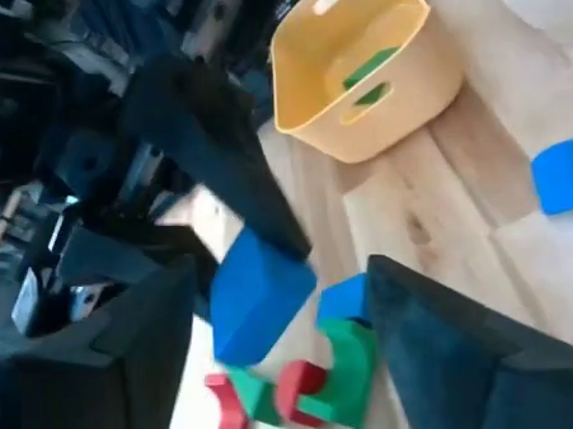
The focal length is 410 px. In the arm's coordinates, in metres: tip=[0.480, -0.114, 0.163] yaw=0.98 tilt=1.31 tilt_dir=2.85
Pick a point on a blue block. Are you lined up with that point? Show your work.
Blue block: at (258, 295)
Going straight down, the gripper lands at: (290, 278)
Error right in the picture ≈ -0.009 m
Error up in the picture ≈ -0.003 m
Picture right, in the arm's axes = (cos(yaw), sin(yaw)) = (cos(0.98), sin(0.98)) = (0.557, 0.830)
Picture up, in the arm's axes = (-sin(yaw), cos(yaw)) = (-0.830, 0.557)
Move = error right × picture right + error up × picture up = -0.009 × (0.557, 0.830) + (-0.003) × (-0.830, 0.557) = (-0.003, -0.009) m
Goal = tip + move = (0.480, -0.114) + (-0.003, -0.009) = (0.477, -0.123) m
Distance to move = √((-0.003)² + (-0.009)²) = 0.009 m
Lined up (within 0.02 m)? 0.009 < 0.02, so yes
